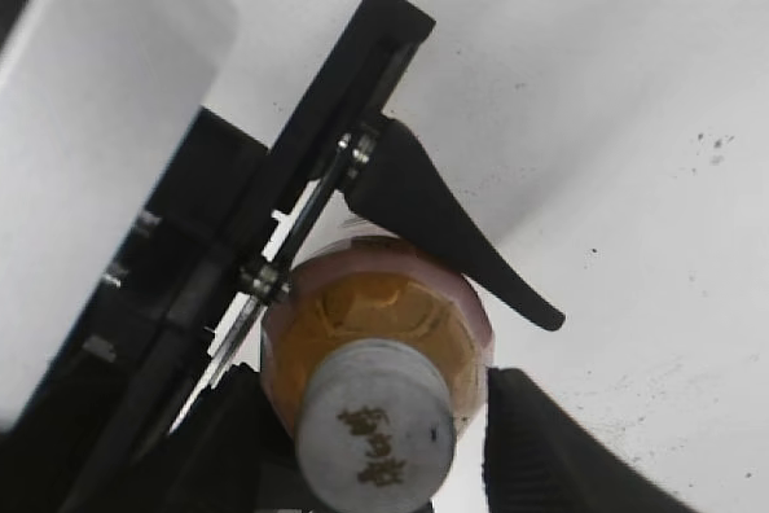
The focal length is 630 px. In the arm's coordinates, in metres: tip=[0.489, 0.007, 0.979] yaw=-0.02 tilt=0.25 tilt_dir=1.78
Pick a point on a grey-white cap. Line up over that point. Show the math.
Grey-white cap: pixel (374, 428)
Going straight down, the gripper lands at: (374, 420)
Gap right in the image: about 0.000 m
Gap up in the image: about 0.002 m
Image right, in the arm's axes = (cos(yaw), sin(yaw)) = (cos(-0.02), sin(-0.02)) = (1.000, -0.020)
Image up, in the arm's axes = (-sin(yaw), cos(yaw)) = (0.020, 1.000)
Move = gap right * image right + gap up * image up = 0.000 * (1.000, -0.020) + 0.002 * (0.020, 1.000) = (0.000, 0.002) m
Target = tip + move = (0.489, 0.007) + (0.000, 0.002) = (0.489, 0.009) m
Distance to move = sqrt(0.000^2 + 0.002^2) = 0.002 m
Already lined up (within 0.02 m)? 0.002 < 0.02, so yes
